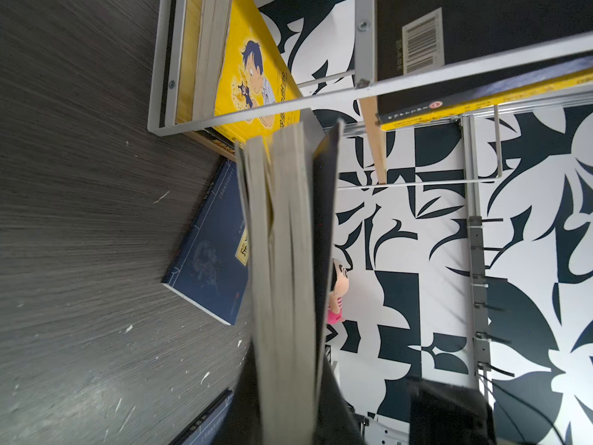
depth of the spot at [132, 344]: 22 cm
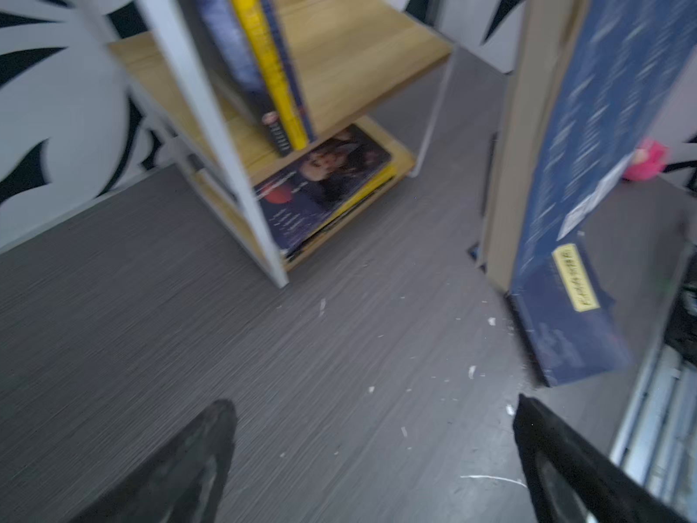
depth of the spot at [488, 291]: 42 cm
